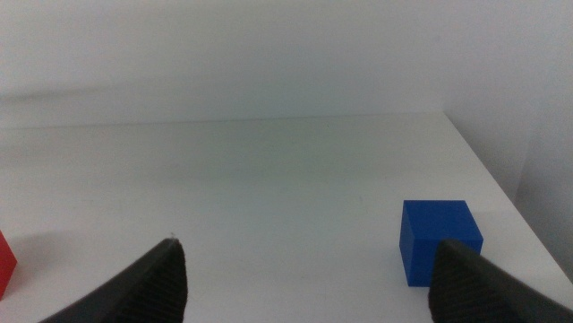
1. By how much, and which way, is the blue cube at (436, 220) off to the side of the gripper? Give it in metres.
right 0.114
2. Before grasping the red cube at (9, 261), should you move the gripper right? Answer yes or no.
No
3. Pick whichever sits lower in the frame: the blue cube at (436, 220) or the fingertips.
The fingertips
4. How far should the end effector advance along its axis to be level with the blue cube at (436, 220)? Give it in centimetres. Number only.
19.2
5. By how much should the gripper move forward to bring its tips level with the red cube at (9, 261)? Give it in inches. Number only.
8.2
